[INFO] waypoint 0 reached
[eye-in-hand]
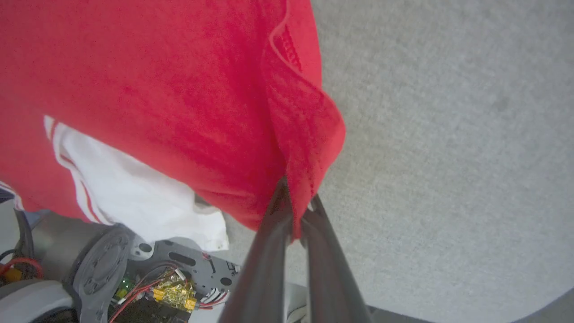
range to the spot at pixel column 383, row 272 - 0.166 m
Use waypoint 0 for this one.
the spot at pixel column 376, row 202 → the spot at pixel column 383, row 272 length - 0.063 m
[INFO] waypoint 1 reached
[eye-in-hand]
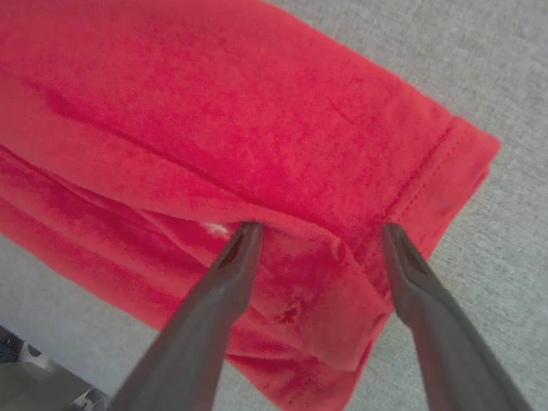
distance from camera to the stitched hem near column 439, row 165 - 0.098 m
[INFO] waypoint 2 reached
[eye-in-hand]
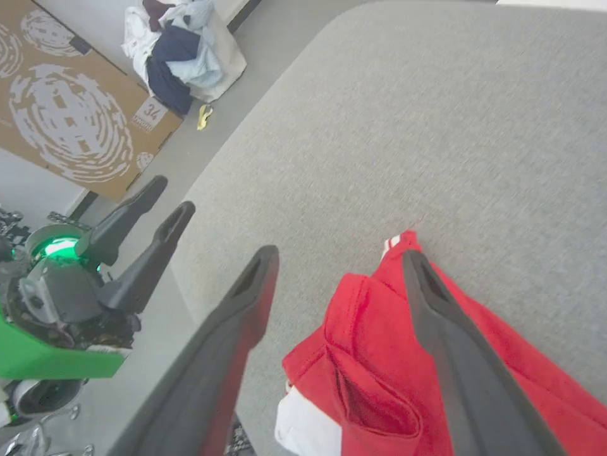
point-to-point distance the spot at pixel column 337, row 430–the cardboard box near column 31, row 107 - 1.925 m
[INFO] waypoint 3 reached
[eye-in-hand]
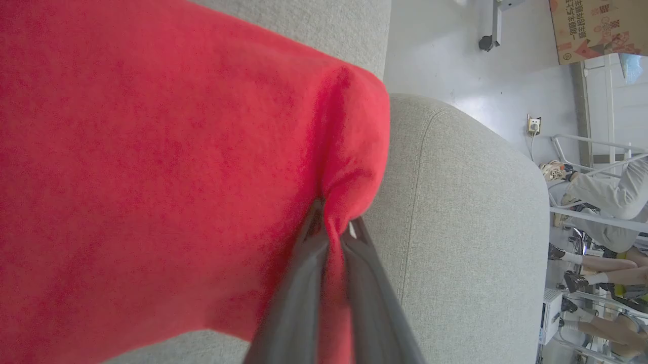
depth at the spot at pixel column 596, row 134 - 2.102 m
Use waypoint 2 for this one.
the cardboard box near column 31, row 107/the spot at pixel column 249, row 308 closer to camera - the spot at pixel column 249, row 308
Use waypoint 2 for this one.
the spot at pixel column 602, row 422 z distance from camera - 0.139 m
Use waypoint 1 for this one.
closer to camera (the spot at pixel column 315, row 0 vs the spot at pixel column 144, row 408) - the spot at pixel column 144, row 408
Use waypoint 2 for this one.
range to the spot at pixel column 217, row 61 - 1.450 m
